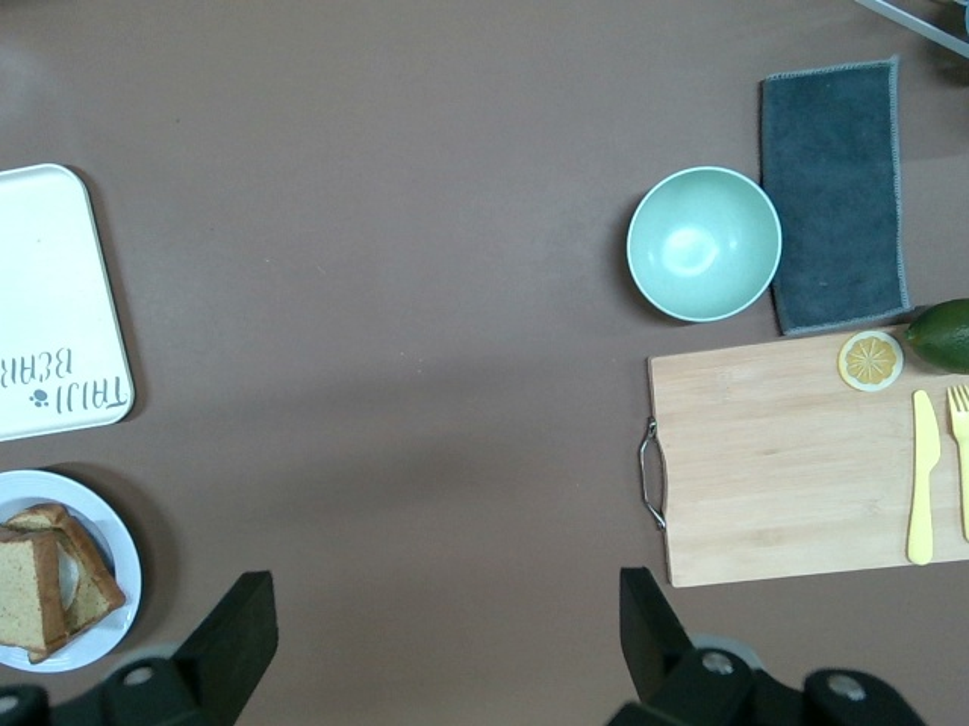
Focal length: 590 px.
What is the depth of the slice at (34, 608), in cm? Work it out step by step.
Real size ≈ 12.6 cm
Opposite edges: (34, 533), (34, 661)
Size in pixels = 661 - 533 = 128 px
Distance = focal length * real size / size in pixels = 590 * 12.6 / 128 = 58.1 cm
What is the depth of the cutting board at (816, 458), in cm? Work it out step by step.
Real size ≈ 23.4 cm
Opposite edges: (805, 340), (828, 571)
Size in pixels = sqrt((828 - 805)^2 + (571 - 340)^2) = 232 px
Distance = focal length * real size / size in pixels = 590 * 23.4 / 232 = 59.5 cm
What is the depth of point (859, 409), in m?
0.558
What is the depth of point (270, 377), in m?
0.597
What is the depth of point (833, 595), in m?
0.587
